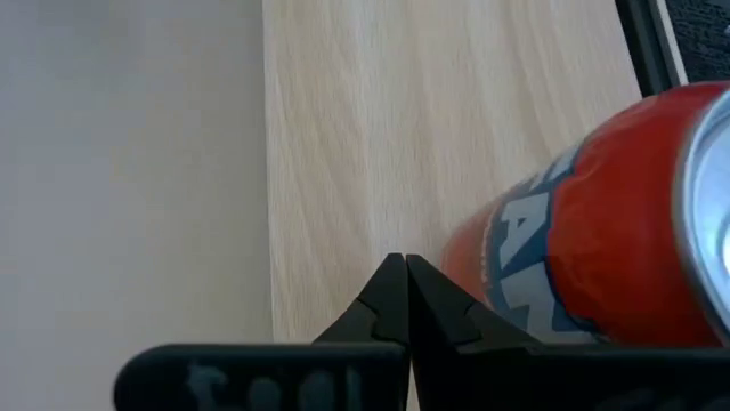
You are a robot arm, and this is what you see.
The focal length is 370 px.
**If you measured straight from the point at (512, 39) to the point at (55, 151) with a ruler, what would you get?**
About 28.8 cm apart.

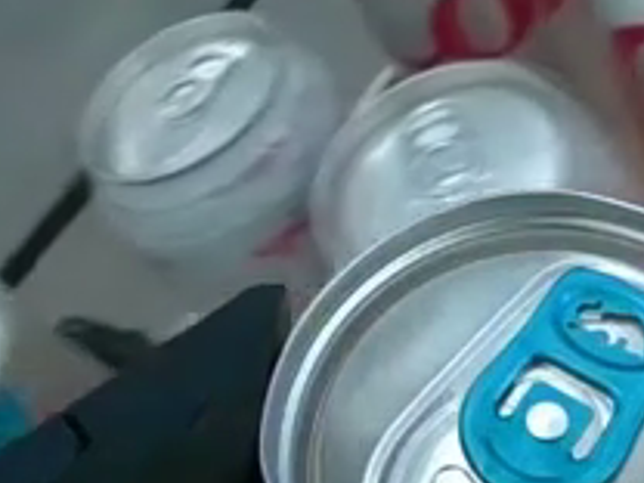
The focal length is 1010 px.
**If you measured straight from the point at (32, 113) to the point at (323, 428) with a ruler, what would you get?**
About 227.4 cm apart.

